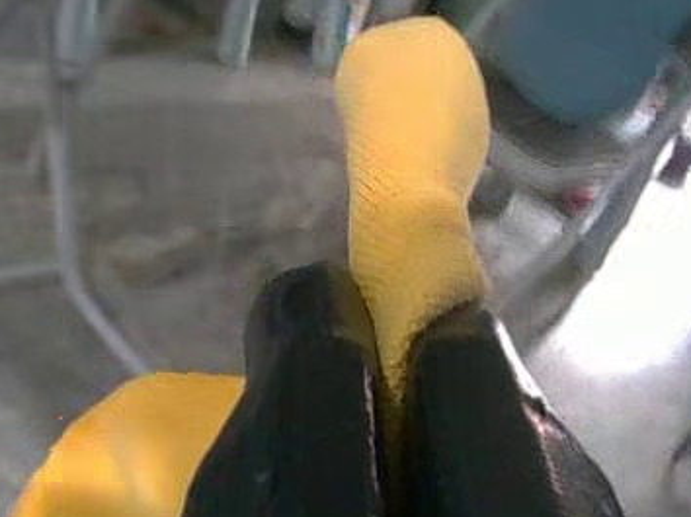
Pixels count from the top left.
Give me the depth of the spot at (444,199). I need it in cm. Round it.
Estimated at 9 centimeters.
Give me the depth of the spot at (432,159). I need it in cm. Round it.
About 9 centimeters from the camera.
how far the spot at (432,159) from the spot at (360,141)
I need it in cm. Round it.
It comes to 1 centimeter.
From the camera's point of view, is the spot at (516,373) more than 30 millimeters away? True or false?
True.
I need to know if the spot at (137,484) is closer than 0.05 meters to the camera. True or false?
False.
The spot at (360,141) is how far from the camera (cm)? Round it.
Looks like 9 centimeters.
